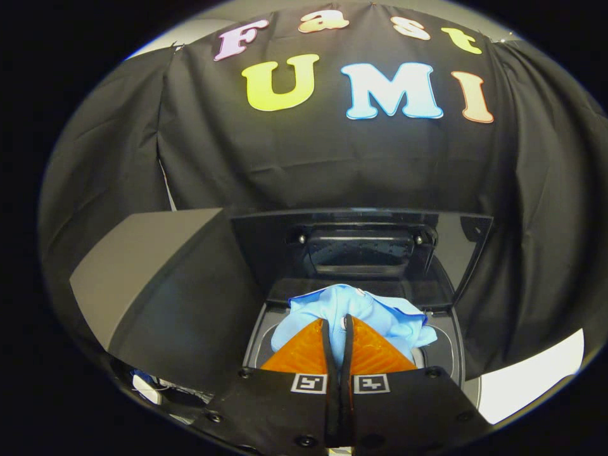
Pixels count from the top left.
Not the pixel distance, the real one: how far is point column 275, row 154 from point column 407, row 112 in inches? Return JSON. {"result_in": 22.0}
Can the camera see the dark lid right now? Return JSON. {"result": true}
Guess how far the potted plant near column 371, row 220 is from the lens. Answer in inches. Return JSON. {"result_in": null}
